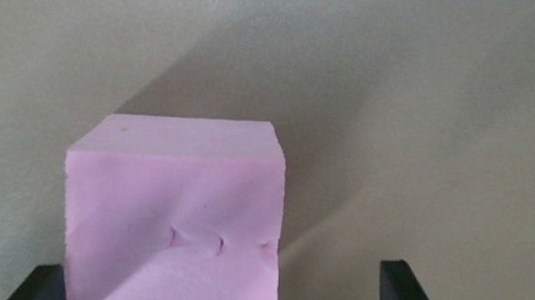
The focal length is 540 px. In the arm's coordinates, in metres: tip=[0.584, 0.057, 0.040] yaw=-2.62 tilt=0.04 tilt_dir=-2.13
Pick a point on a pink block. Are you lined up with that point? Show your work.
Pink block: pixel (175, 200)
Spot straight below the gripper: (224, 268)
Gap right in the image ≈ -0.013 m
Gap up in the image ≈ 0.026 m
Image right, in the arm's axes = (cos(yaw), sin(yaw)) = (cos(-2.62), sin(-2.62)) = (-0.867, -0.498)
Image up, in the arm's axes = (-sin(yaw), cos(yaw)) = (0.498, -0.867)
Move = gap right × image right + gap up × image up = -0.013 × (-0.867, -0.498) + 0.026 × (0.498, -0.867) = (0.024, -0.016) m
Goal = tip + move = (0.584, 0.057) + (0.024, -0.016) = (0.608, 0.041) m
Distance to move = √(0.024² + (-0.016)²) = 0.029 m
Lined up (within 0.02 m)? 0.029 ≥ 0.02, so no
